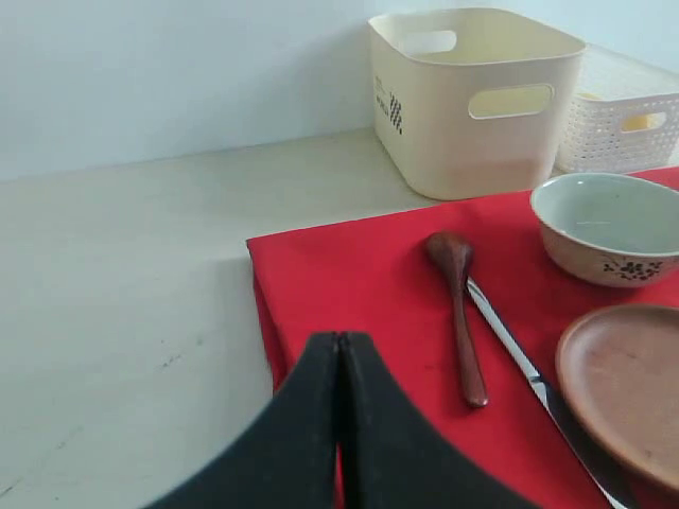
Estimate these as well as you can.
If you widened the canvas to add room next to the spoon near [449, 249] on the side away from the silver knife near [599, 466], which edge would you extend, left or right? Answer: Left
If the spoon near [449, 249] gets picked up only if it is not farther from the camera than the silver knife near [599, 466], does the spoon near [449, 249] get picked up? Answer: No
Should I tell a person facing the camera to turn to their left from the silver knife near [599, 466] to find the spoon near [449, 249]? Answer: No
